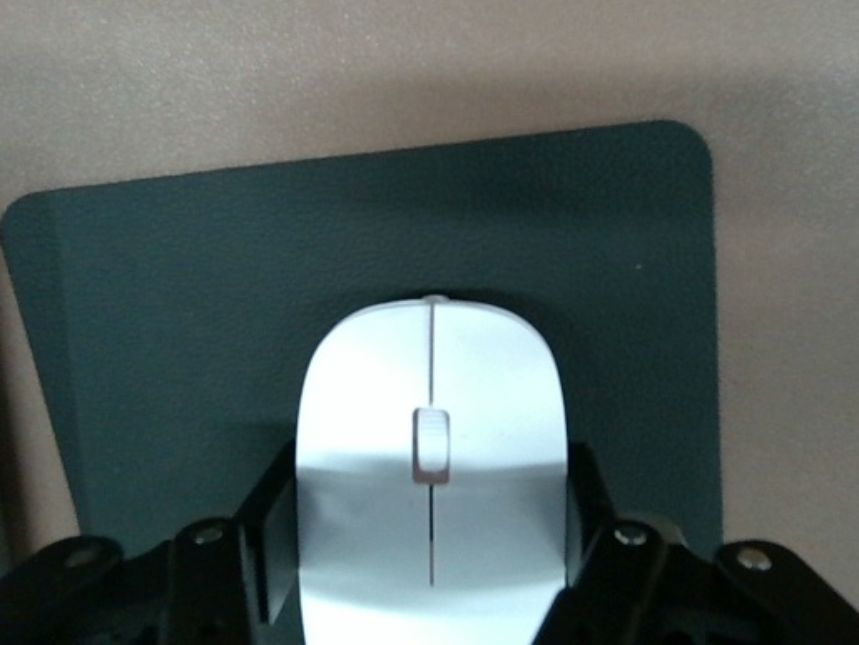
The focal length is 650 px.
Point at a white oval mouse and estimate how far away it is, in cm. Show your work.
Pixel: (432, 435)
Edges: (296, 470), (565, 470)
Size in the image = 565 - 296 = 269 px
True size: about 5.5 cm
Depth = focal length * true size / size in the image = 650 * 5.5 / 269 = 13.3 cm
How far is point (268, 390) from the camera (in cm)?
15.6
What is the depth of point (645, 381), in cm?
15.8
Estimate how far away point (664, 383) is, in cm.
15.8
